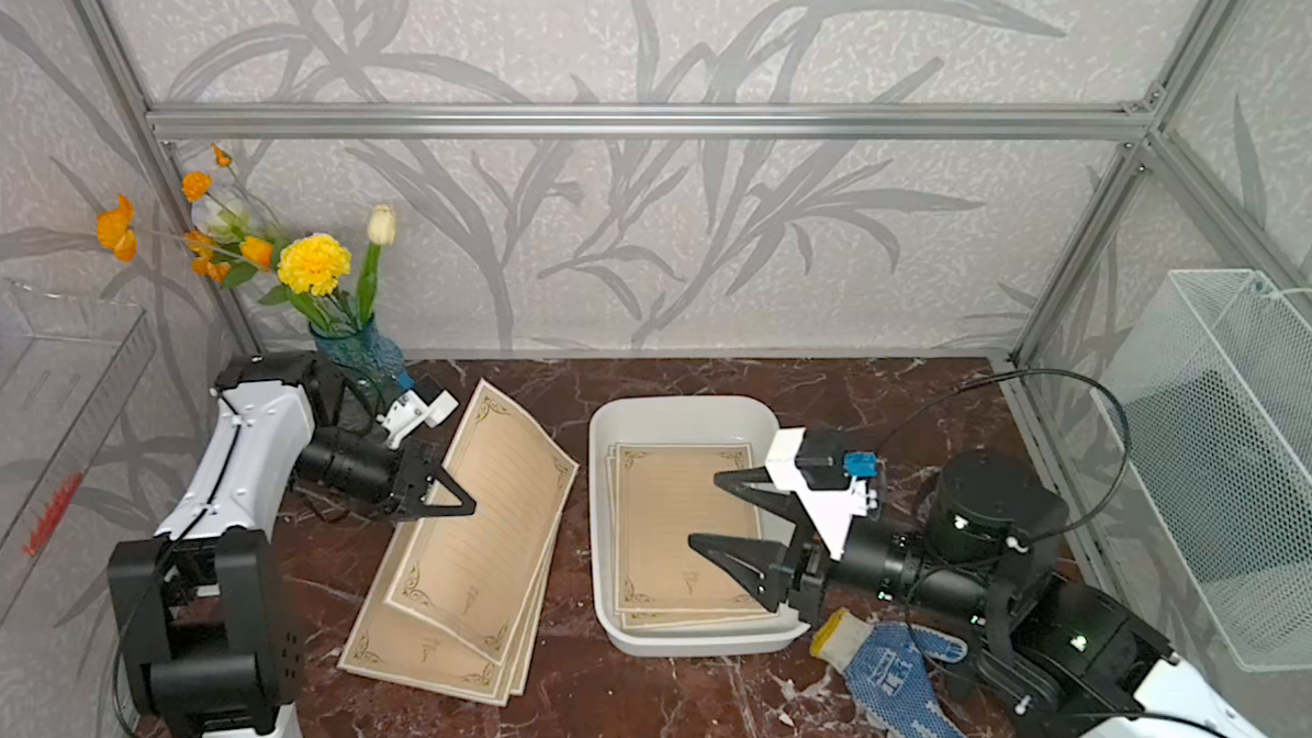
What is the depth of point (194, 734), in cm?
54.0
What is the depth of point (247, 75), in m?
0.937
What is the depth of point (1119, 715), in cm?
45.4
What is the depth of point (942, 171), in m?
1.045
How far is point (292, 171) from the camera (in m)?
1.034
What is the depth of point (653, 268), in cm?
116.1
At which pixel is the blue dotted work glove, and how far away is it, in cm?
(890, 669), 91.1 cm
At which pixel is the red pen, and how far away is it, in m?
(60, 500), 0.684 m
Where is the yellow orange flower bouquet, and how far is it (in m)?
(230, 231), 1.014 m
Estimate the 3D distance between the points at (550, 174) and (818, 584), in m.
0.699
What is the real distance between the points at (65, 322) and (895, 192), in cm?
100.8
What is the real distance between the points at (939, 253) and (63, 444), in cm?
106.5
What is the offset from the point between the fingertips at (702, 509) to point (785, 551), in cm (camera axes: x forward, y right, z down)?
-6.9, 4.7, 2.1
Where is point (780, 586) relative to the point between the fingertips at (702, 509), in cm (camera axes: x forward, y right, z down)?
-6.0, 4.5, 4.6
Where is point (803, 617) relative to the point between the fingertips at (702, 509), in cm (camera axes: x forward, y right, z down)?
-4.1, 6.6, 7.2
